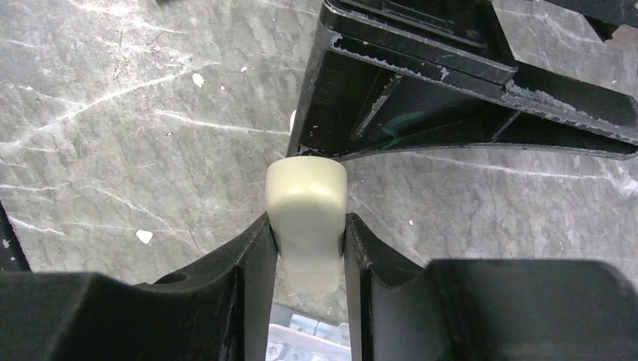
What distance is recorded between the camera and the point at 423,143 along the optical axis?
0.389ft

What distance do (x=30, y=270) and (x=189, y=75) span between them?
16.1 centimetres

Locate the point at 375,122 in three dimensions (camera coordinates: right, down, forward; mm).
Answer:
(19, -21, 121)

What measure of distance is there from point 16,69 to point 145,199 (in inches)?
3.98

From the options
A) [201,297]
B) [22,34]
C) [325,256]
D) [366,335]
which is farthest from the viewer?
[22,34]

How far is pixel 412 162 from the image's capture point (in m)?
0.228

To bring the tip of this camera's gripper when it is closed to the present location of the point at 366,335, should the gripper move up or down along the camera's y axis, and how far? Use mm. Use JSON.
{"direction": "down", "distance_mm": 20}

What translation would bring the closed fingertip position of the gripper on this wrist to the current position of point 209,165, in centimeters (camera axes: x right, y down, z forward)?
(-6.9, -2.7, 6.1)

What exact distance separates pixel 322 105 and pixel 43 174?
0.629 ft

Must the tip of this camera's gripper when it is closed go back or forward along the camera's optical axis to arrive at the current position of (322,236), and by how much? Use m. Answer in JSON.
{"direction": "back", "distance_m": 0.024}

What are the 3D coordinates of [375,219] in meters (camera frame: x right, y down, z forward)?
(0.036, 0.029, 0.232)

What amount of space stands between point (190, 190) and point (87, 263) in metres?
0.083

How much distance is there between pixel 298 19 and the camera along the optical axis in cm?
20.2

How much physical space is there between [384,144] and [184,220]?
150 millimetres

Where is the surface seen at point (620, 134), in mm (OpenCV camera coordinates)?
(81, -12, 89)

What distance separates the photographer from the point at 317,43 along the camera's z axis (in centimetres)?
8.2

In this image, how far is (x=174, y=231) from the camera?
215mm

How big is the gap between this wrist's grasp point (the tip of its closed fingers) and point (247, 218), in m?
0.085

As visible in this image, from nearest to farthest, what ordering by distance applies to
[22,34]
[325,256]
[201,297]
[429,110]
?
[201,297]
[429,110]
[325,256]
[22,34]

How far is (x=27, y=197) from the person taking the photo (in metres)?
0.199

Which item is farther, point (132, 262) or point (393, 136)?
point (132, 262)

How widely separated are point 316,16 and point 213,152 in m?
0.107

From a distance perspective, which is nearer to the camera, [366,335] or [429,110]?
[366,335]

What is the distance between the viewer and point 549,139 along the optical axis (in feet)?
0.324

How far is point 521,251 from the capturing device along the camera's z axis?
0.831 feet

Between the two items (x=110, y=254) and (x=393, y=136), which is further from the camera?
(x=110, y=254)

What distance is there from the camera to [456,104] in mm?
107
